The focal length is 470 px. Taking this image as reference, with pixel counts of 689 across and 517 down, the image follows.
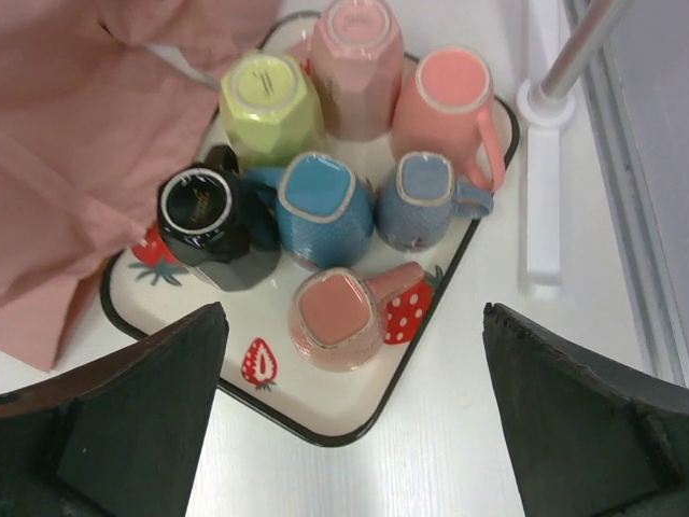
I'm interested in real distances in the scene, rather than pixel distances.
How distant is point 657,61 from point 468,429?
0.387 m

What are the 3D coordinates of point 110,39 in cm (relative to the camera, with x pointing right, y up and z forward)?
(-21.6, 20.2, 43.3)

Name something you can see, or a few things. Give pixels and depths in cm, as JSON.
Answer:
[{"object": "blue mug", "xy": [321, 206], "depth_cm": 32.2}, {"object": "pole", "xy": [573, 49], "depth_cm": 34.3}, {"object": "pale pink mug", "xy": [360, 49], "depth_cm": 34.4}, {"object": "pink cloth", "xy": [22, 141], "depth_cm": 42.1}, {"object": "small grey-blue mug", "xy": [423, 198], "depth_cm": 33.8}, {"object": "salmon mug", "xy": [447, 91], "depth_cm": 34.3}]

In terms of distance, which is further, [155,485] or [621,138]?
[621,138]

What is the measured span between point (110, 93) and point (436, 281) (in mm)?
362

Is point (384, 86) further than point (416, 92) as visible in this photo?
Yes

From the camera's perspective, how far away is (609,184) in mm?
437

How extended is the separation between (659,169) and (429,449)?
0.346 metres

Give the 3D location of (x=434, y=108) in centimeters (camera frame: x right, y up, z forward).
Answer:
(6.7, 11.1, 34.2)

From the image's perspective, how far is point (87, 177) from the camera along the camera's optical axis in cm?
42.2

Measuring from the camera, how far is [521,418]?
113 mm

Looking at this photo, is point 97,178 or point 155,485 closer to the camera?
point 155,485

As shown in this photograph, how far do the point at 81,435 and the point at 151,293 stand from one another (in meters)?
0.364

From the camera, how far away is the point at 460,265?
41.4 centimetres

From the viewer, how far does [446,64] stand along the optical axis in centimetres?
34.8

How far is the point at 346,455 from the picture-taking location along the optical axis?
14.87 inches

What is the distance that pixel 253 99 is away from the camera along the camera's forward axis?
0.334 metres

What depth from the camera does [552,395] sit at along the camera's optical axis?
9.5cm
